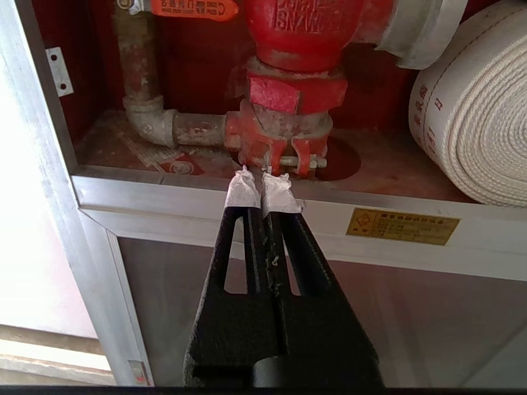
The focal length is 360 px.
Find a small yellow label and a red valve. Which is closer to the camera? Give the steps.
Small yellow label: pixel (402, 226), depth ≈ 32.5 cm
Red valve: pixel (298, 33), depth ≈ 27.3 cm
Compare the depths: 27.3 < 32.5
Closer: red valve
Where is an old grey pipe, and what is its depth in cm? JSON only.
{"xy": [139, 72], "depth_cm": 34.5}
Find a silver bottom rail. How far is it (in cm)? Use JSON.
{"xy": [183, 192], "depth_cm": 33.4}
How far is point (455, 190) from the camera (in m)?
0.34
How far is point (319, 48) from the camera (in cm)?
28.1
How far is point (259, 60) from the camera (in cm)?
31.8
